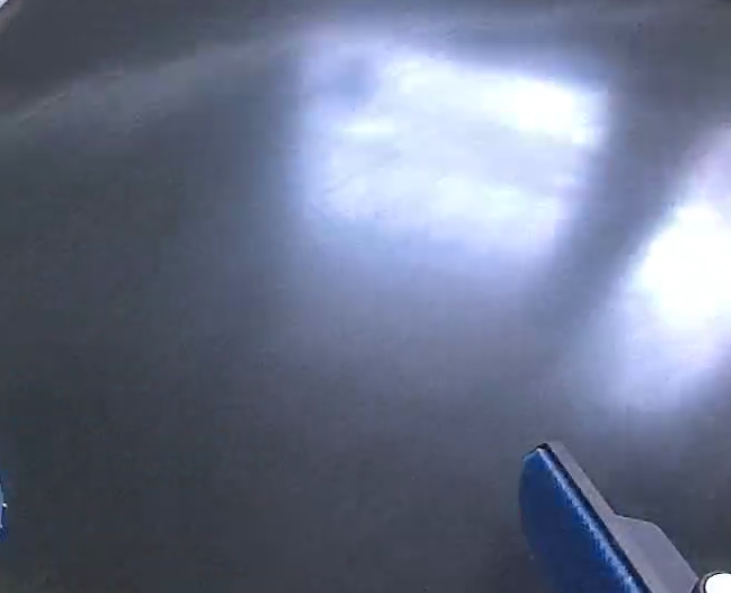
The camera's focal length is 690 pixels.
Depth estimate for point (167, 104), please. (Unit: cm)
Answer:
27.2
Which is nearest the camera out of point (696, 212) and point (526, 383)?
Answer:
point (526, 383)
Range to point (168, 529), in cm?
Answer:
18.4
